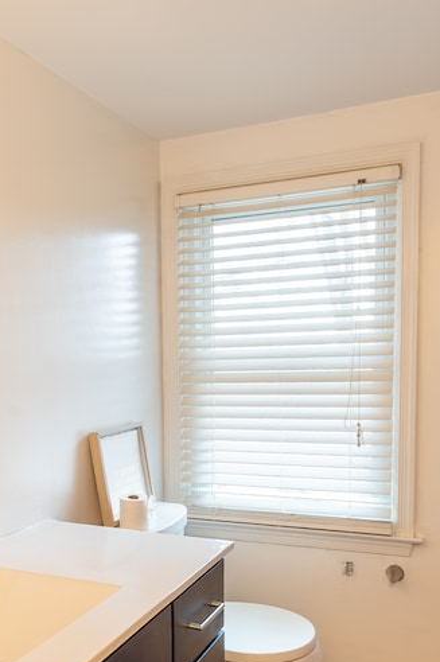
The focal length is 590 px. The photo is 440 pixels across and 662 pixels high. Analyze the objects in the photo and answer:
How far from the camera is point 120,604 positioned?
3.85 ft

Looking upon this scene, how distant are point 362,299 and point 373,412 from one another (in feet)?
1.40

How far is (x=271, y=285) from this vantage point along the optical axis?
2393 millimetres

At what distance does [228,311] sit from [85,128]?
0.85 m

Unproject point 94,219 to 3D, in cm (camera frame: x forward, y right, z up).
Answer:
(211, -43, 37)

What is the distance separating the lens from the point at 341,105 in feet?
7.58

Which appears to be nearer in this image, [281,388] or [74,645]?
[74,645]

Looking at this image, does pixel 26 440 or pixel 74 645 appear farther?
pixel 26 440

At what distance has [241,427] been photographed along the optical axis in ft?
7.89

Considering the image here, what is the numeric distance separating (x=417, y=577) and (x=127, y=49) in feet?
6.64

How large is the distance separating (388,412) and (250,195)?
3.27 feet

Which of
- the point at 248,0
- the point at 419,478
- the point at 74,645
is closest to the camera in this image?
the point at 74,645

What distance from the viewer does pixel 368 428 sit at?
2230mm

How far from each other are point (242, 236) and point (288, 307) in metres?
0.35

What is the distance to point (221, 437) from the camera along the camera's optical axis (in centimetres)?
243

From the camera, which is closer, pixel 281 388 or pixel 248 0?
pixel 248 0

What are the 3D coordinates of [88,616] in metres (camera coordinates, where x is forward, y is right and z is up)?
(1.12, -0.27, -0.58)

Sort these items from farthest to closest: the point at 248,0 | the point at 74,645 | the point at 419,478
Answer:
the point at 419,478, the point at 248,0, the point at 74,645

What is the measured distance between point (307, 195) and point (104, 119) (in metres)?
0.79

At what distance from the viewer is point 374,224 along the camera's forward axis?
2287 mm

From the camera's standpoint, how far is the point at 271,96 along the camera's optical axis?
2226 mm

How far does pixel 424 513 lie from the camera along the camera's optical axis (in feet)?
6.94

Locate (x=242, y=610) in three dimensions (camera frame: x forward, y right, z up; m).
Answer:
(2.02, 0.08, -1.02)
